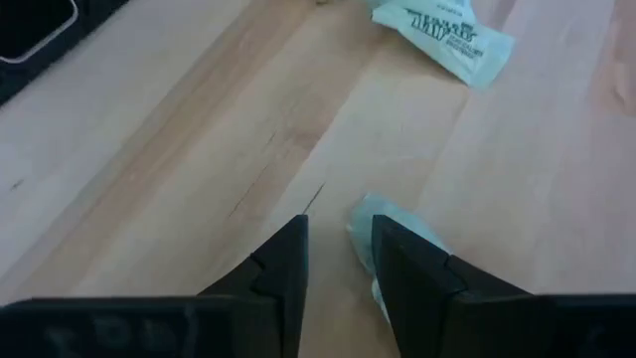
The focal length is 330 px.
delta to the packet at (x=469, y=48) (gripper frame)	right 5.7 centimetres, then up 5.9 centimetres, then forward 5.8 centimetres
